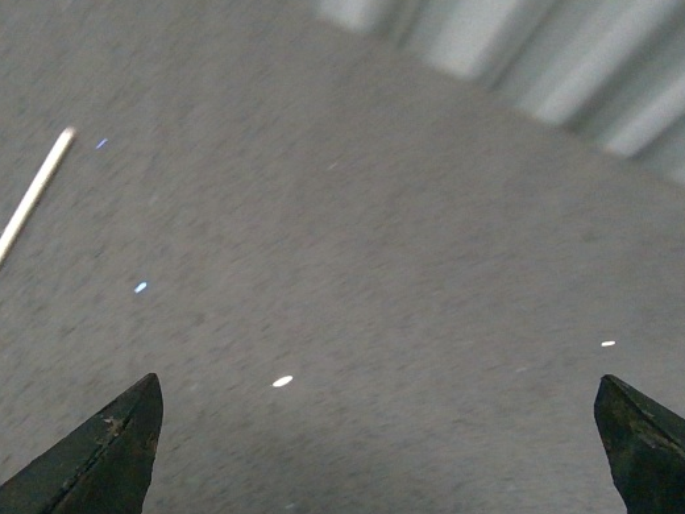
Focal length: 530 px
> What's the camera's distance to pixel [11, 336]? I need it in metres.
0.281m.
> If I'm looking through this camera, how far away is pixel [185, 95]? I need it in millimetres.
424mm.
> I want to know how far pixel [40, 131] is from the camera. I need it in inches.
14.1in.
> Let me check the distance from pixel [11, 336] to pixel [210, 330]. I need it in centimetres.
10.9cm.
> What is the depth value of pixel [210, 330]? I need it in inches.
12.8in.
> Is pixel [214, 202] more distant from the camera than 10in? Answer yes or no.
Yes.
